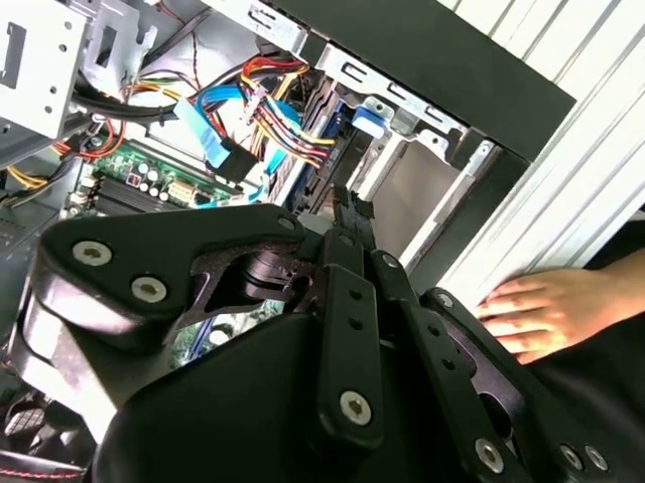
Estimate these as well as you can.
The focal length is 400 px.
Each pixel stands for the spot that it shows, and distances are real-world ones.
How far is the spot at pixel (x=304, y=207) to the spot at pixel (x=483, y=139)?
Approx. 10.3 cm
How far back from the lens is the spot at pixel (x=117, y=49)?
Approx. 27.0 cm
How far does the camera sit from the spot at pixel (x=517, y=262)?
Approx. 44.9 cm
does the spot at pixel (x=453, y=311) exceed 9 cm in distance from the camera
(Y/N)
Y
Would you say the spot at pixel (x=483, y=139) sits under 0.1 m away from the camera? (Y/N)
N
